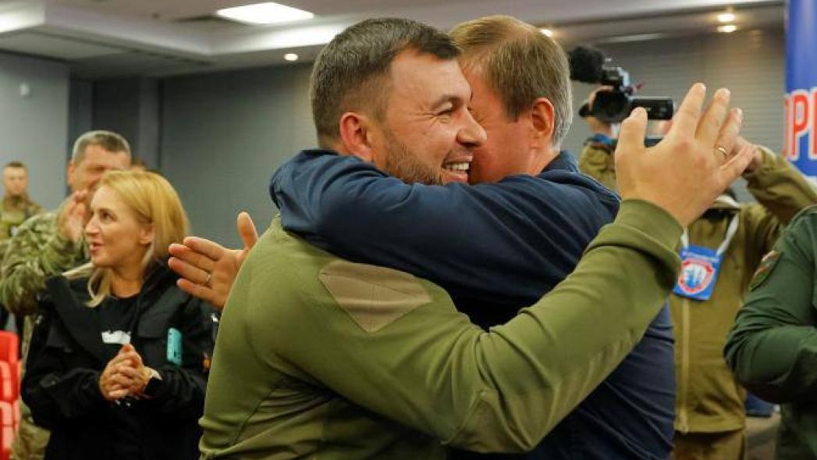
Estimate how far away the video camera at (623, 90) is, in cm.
305.9
